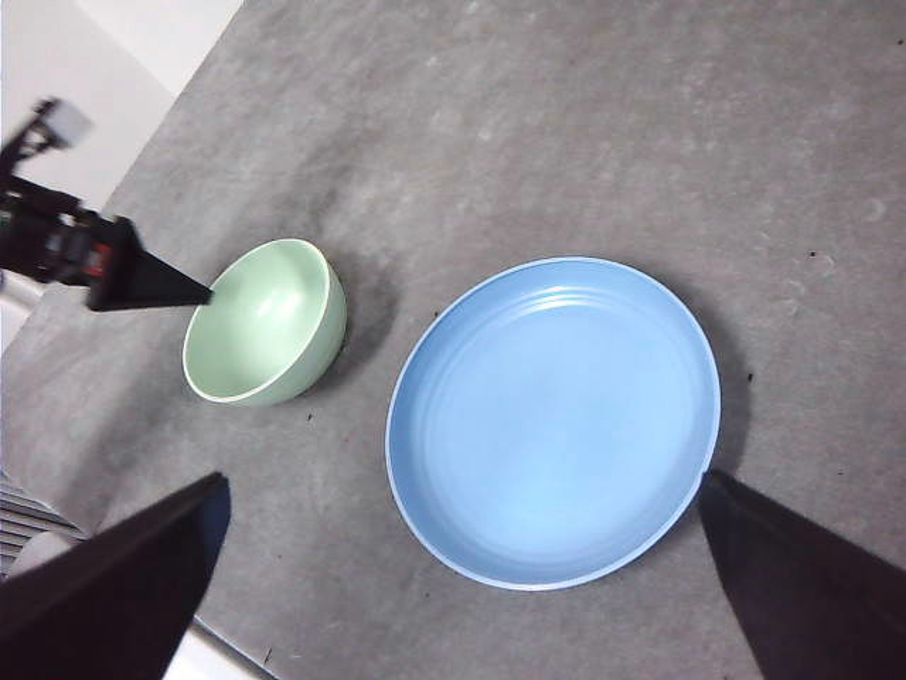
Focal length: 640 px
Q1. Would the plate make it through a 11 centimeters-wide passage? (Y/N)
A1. N.

